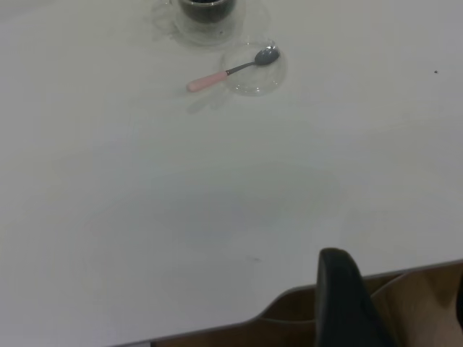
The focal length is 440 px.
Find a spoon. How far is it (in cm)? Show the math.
Position in the image: (269, 54)
Edge pixels: (189, 91), (278, 50)
Size in pixels = sqrt((278 - 189)**2 + (91 - 50)**2) = 98 px
Real size ~ 13.3 cm
Distance = focal length * real size / size in pixels = 440 * 13.3 / 98 = 59.7 cm
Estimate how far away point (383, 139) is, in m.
0.540
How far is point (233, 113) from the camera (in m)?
0.564
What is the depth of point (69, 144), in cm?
55.0
